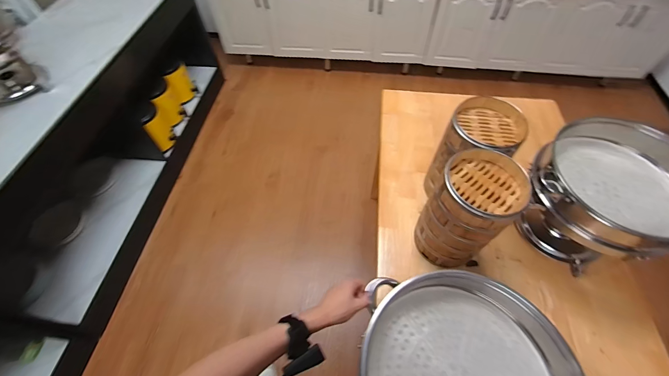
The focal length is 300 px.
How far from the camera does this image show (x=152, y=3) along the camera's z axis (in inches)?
76.06

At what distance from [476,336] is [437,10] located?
87.44 inches

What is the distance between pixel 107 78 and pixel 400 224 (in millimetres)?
1427

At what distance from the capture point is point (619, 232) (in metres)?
0.696

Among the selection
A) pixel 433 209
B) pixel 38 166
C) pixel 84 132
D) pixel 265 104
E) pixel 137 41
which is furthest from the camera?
pixel 265 104

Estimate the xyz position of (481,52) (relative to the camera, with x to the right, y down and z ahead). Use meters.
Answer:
(1.158, -1.065, 2.343)

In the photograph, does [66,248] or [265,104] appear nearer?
[66,248]

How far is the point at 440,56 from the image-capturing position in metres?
2.354

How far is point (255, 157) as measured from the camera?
199.4cm

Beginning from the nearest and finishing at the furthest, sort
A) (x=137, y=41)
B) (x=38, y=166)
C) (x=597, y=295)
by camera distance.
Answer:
(x=597, y=295), (x=38, y=166), (x=137, y=41)

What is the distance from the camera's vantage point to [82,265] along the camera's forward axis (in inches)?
55.50

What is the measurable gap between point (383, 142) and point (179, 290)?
1.300 meters

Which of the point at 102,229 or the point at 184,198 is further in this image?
the point at 184,198

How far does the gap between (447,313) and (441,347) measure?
59 millimetres

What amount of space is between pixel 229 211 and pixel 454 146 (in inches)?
54.67

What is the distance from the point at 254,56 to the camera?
2.507 metres

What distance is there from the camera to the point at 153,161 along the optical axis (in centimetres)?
181.3

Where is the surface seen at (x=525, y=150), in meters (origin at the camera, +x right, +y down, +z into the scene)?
(0.681, -0.134, 1.063)

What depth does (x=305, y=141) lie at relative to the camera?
2109mm

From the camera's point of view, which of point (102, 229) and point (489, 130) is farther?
point (102, 229)

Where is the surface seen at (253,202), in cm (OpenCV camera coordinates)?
(-49.2, 8.8, 180.4)

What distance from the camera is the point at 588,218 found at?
694 millimetres

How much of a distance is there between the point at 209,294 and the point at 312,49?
6.344ft
